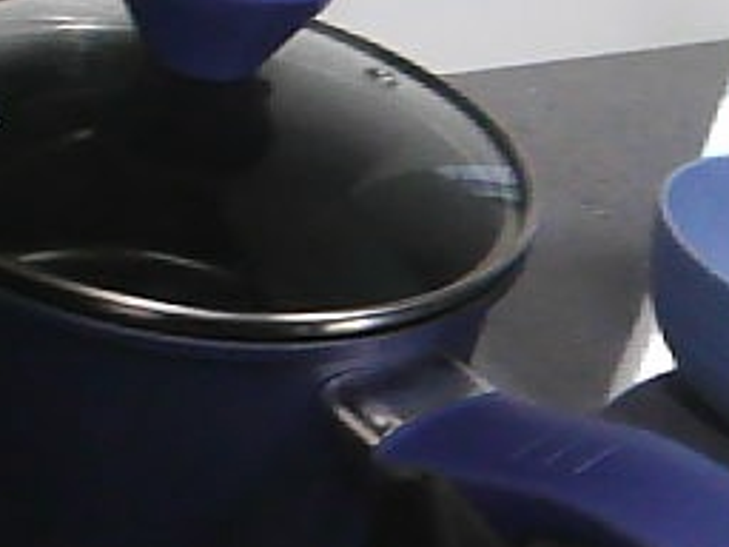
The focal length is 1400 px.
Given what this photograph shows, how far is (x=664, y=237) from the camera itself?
529 millimetres

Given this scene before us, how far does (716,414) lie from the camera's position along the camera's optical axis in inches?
21.65

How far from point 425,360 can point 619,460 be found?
7.1cm

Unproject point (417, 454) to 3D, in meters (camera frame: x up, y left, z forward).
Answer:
(-0.032, -0.009, 0.255)

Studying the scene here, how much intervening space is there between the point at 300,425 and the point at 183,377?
27mm

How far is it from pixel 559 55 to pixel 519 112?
0.113m

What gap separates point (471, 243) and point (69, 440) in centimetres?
9.4

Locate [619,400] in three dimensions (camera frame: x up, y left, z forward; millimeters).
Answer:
(-46, -93, 546)

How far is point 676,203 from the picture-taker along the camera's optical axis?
1.904 ft

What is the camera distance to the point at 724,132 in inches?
30.51

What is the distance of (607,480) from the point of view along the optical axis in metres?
0.218

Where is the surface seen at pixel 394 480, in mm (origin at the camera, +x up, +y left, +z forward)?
(-16, -2, 113)

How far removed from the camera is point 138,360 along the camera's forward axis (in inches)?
10.53

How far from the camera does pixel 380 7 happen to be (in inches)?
28.63

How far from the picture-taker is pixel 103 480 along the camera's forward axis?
0.287 meters

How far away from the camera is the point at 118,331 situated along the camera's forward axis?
26.2cm

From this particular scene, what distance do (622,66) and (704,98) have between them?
49mm
